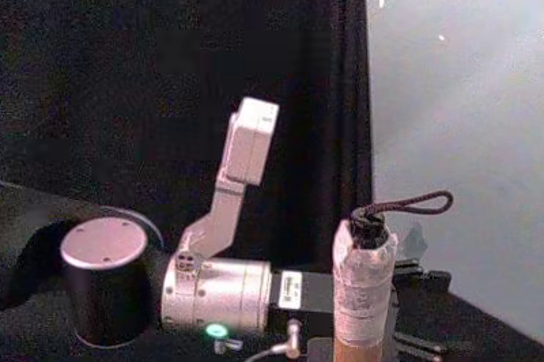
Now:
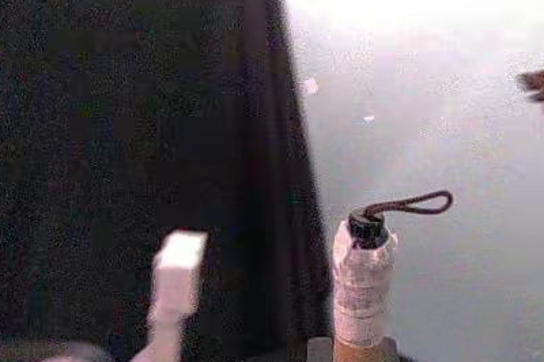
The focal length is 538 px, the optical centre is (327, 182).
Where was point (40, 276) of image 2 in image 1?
[93, 152]
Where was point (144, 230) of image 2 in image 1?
[198, 122]
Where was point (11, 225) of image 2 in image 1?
[70, 97]
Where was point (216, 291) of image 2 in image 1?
[261, 195]
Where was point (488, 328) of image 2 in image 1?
[539, 265]
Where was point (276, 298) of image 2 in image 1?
[318, 211]
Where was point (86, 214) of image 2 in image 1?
[143, 97]
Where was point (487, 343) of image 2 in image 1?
[535, 280]
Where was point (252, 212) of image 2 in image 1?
[305, 121]
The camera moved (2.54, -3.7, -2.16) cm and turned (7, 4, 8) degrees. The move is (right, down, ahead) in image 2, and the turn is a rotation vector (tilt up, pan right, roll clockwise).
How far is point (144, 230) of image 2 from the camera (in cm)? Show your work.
Same point in image 1: (198, 122)
Lens distortion: small
Without the rotation = (198, 122) rotated by (-7, -4, -8) degrees = (156, 209)
Disparity in y = 209 − 230 = -21 px
Pixels from centre = 209 − 182 = 27 px
Depth = (focal length × move down − pixels from centre × move ahead) ÷ disparity = (538 × (-3.7) − 27 × (-2.16)) ÷ (-21) = (-1990.6 − (-58.32)) ÷ (-21) = -1932.28 ÷ (-21) = 92.0 cm
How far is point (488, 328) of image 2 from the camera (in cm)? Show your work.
Same point in image 1: (539, 265)
Lens distortion: small
Without the rotation = (539, 265) rotated by (-7, -4, -8) degrees = (515, 303)
Disparity in x = 515 − 488 = 27 px
Pixels from centre = 515 − 327 = 188 px
Depth = (focal length × move right − pixels from centre × move ahead) ÷ disparity = (538 × 2.54 − 188 × (-2.16)) ÷ 27 = (1366.52 − (-406.08)) ÷ 27 = 1772.6 ÷ 27 = 65.7 cm
